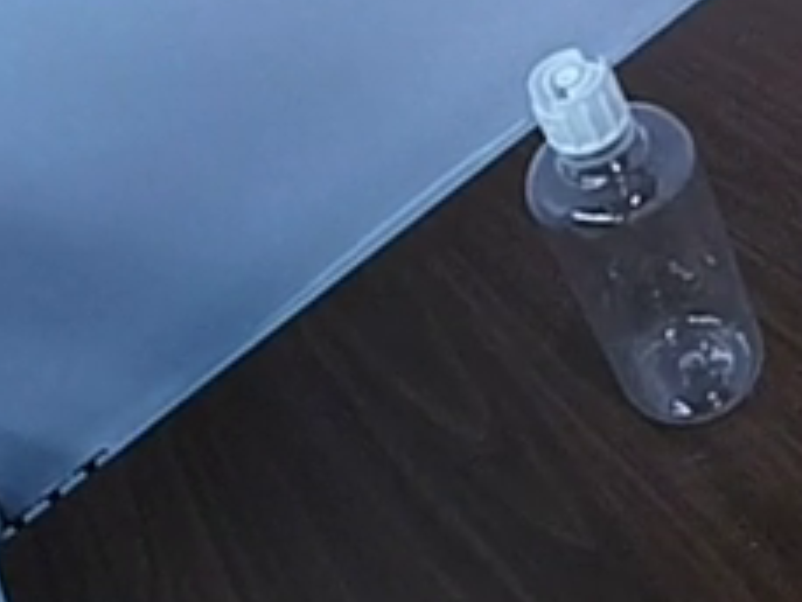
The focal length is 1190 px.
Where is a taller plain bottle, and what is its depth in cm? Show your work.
Location: (625, 208)
Edge pixels: (560, 262), (716, 208)
Size in pixels = sqrt((716 - 560)**2 + (262 - 208)**2) = 165 px
True size ~ 6.5 cm
Distance = focal length * true size / size in pixels = 1190 * 6.5 / 165 = 46.9 cm
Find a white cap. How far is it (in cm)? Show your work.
Location: (576, 96)
Edge pixels: (553, 54), (602, 151)
Size in pixels = sqrt((602 - 553)**2 + (151 - 54)**2) = 109 px
True size ~ 3.9 cm
Distance = focal length * true size / size in pixels = 1190 * 3.9 / 109 = 42.6 cm
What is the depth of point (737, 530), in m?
0.470
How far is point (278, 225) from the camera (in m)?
0.734
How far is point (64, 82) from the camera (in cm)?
63.0
